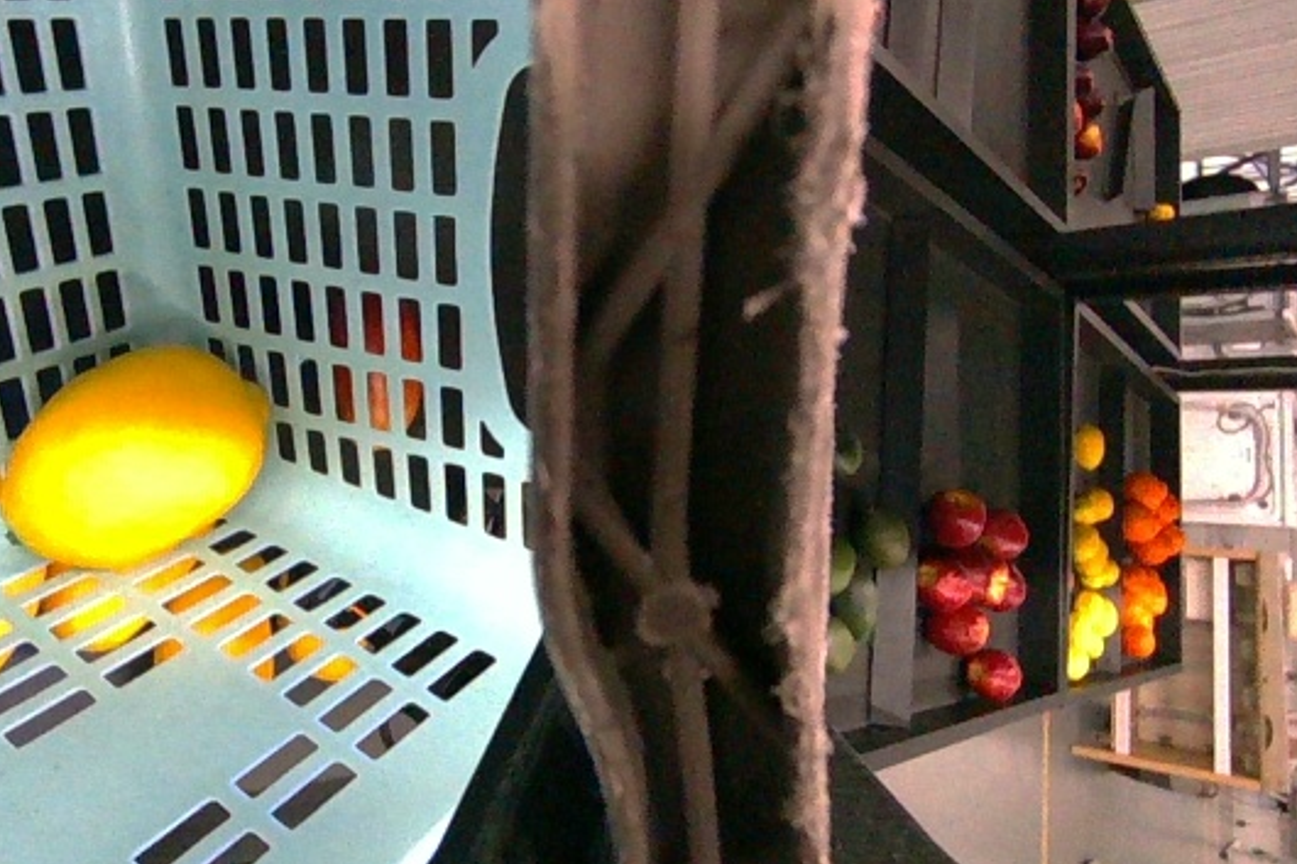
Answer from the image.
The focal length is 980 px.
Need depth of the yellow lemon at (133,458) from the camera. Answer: It's 29.1 centimeters away.
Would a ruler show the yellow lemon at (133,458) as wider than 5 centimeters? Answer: Yep
